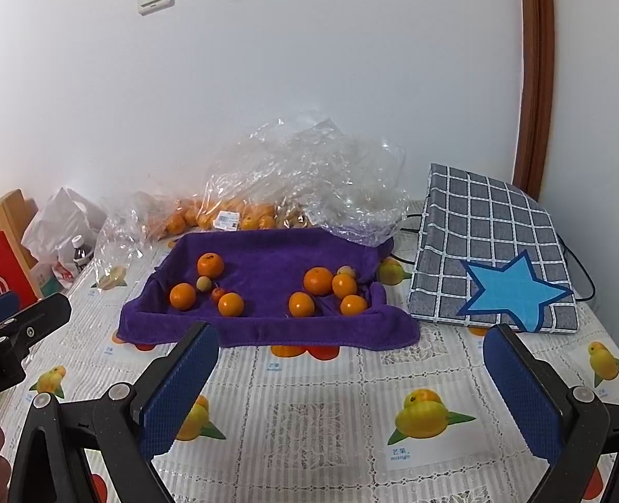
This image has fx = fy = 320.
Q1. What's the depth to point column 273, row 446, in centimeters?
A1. Roughly 26.5 centimeters.

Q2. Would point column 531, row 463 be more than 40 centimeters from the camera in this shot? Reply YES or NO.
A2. NO.

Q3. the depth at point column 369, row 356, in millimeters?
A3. Roughly 347 millimeters.

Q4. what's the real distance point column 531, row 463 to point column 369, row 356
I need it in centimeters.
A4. Roughly 21.9 centimeters.

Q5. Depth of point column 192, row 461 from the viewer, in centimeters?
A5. Roughly 25.1 centimeters.

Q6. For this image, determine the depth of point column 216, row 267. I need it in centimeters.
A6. Roughly 47.7 centimeters.

